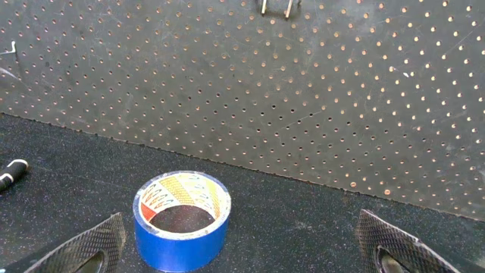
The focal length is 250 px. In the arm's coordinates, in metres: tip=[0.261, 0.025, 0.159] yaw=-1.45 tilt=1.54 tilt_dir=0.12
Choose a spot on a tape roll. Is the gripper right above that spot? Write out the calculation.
Tape roll: pixel (174, 252)
Where the gripper would land: below the image
Error right in the image ≈ -0.038 m
Error up in the image ≈ 0.062 m
Image right, in the arm's axes = (cos(yaw), sin(yaw)) = (cos(-1.45), sin(-1.45)) = (0.121, -0.993)
Image up, in the arm's axes = (-sin(yaw), cos(yaw)) = (0.993, 0.121)
Move = error right × image right + error up × image up = -0.038 × (0.121, -0.993) + 0.062 × (0.993, 0.121) = (0.057, 0.045) m
New position = tip + move = (0.261, 0.025) + (0.057, 0.045) = (0.318, 0.070) m
Distance to move = √(0.057² + 0.045²) = 0.073 m
Lined up (within 0.02 m)? 0.073 ≥ 0.02, so no
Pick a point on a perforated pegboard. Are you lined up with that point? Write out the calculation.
Perforated pegboard: pixel (327, 97)
Where the gripper would land: below the image
Error right in the image ≈ 0.111 m
Error up in the image ≈ 0.233 m
Image right, in the arm's axes = (cos(yaw), sin(yaw)) = (cos(-1.45), sin(-1.45)) = (0.121, -0.993)
Image up, in the arm's axes = (-sin(yaw), cos(yaw)) = (0.993, 0.121)
Move = error right × image right + error up × image up = 0.111 × (0.121, -0.993) + 0.233 × (0.993, 0.121) = (0.245, -0.082) m
New position = tip + move = (0.261, 0.025) + (0.245, -0.082) = (0.506, -0.057) m
Distance to move = √(0.245² + (-0.082)²) = 0.258 m
Lined up (within 0.02 m)? 0.258 ≥ 0.02, so no
